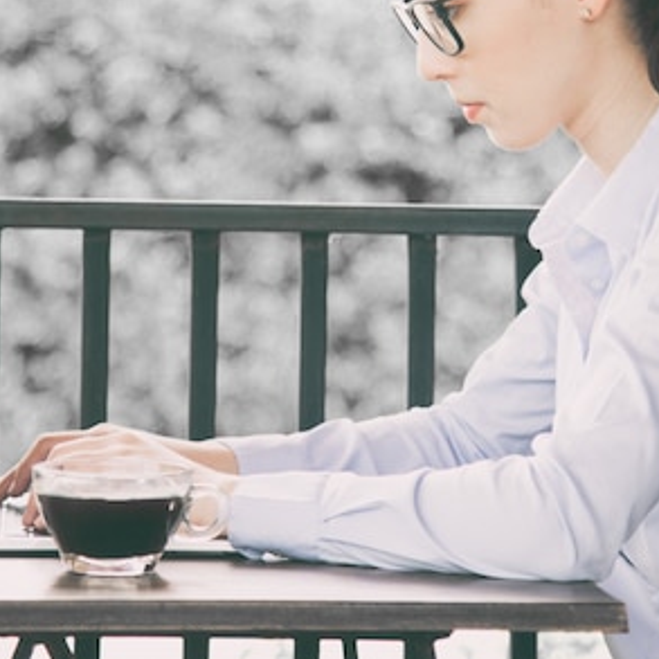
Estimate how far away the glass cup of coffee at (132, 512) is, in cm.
215.4
